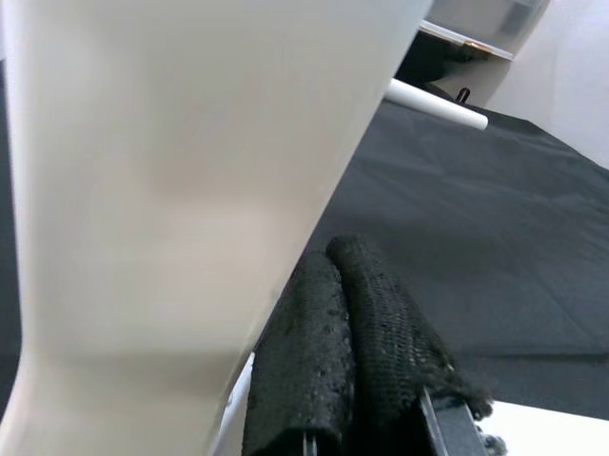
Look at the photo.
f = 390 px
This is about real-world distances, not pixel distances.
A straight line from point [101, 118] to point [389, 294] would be six centimetres long.
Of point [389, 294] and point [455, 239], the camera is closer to point [389, 294].
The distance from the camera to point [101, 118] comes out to six centimetres.
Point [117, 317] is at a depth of seven centimetres.
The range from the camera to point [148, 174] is seven centimetres.
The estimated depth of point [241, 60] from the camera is six centimetres.
